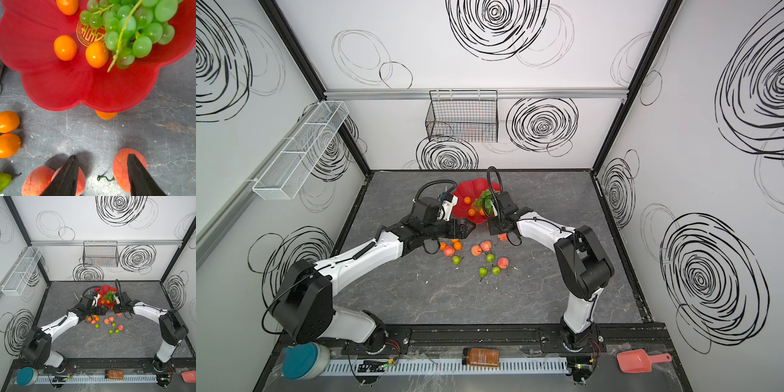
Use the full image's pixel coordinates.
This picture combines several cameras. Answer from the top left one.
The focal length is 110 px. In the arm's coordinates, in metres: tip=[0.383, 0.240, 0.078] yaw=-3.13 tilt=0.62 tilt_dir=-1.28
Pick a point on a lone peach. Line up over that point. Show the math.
Lone peach: at (120, 169)
Going straight down, the gripper lands at: (110, 140)
Gap right in the picture: about 0.015 m
Gap up in the picture: about -0.020 m
Picture right, in the arm's axes = (cos(yaw), sin(yaw)) = (cos(-3.13), sin(-3.13)) = (-1.000, -0.012)
Picture up, in the arm's axes = (-sin(yaw), cos(yaw)) = (0.012, -1.000)
Move = gap right * picture right + gap up * picture up = 0.015 * (-1.000, -0.012) + (-0.020) * (0.012, -1.000) = (-0.015, 0.020) m
Target = tip + move = (0.383, 0.240) + (-0.015, 0.020) = (0.368, 0.260) m
Distance to move = sqrt((-0.015)^2 + 0.020^2) = 0.025 m
Lined up before moving (within 0.02 m)? 0.025 >= 0.02, so no
